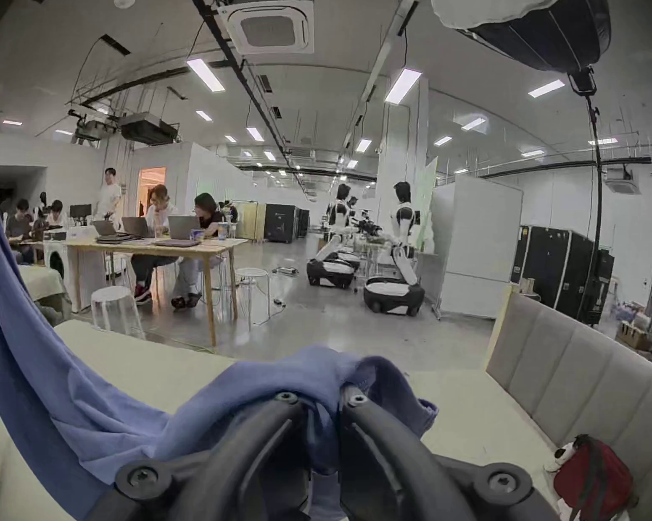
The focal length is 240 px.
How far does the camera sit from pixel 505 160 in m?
6.504

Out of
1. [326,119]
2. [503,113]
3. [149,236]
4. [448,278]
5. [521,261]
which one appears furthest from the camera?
[326,119]

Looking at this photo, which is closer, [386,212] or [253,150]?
[386,212]

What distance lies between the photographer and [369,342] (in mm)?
1953

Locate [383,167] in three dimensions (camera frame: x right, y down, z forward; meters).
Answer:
(1.347, -2.225, 5.317)

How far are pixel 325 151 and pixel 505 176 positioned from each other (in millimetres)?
6749

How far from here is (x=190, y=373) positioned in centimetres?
63.3

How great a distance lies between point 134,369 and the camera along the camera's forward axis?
1.865 feet

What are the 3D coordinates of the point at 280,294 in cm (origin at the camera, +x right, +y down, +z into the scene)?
(-58.0, 43.0, 295.9)

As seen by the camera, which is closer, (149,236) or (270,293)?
(149,236)

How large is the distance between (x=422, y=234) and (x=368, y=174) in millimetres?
5825

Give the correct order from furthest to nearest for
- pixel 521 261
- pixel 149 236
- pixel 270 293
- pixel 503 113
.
pixel 503 113 > pixel 521 261 > pixel 270 293 > pixel 149 236

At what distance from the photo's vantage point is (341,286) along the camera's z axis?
3.488 meters

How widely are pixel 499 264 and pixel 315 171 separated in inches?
264.79

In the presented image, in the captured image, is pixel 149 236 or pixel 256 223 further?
pixel 256 223

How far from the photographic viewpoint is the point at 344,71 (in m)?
4.860

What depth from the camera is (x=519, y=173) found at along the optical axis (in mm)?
5636

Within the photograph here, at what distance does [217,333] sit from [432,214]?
10.176 ft

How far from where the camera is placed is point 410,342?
1.977 metres

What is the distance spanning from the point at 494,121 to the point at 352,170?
5097 millimetres

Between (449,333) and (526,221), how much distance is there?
5.950m

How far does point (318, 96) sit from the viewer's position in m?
6.133

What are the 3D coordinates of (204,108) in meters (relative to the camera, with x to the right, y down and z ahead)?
(-4.113, -5.258, 6.462)
